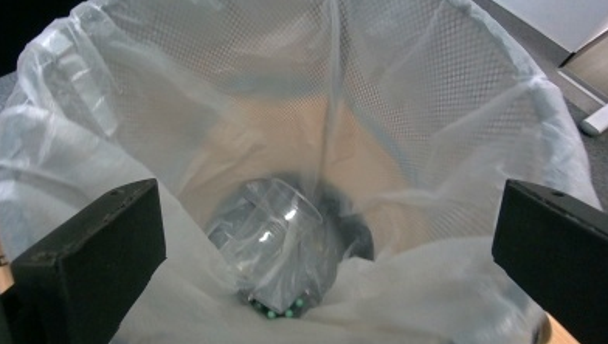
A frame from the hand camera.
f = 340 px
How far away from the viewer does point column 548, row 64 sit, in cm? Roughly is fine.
140cm.
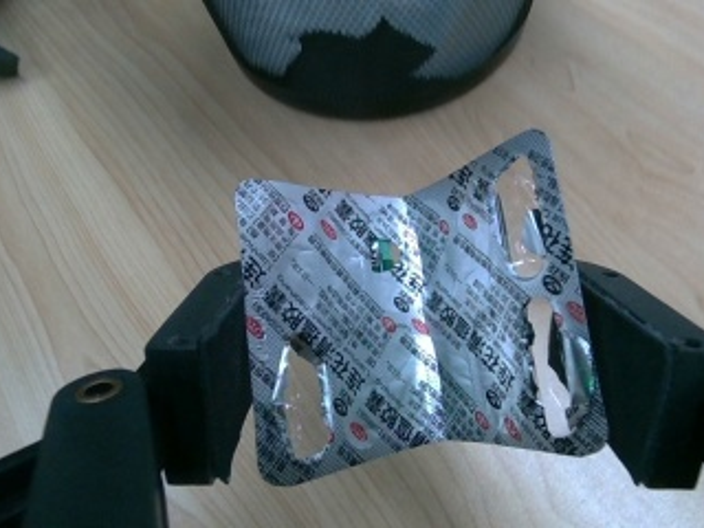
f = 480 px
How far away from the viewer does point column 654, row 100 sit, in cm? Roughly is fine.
24cm.
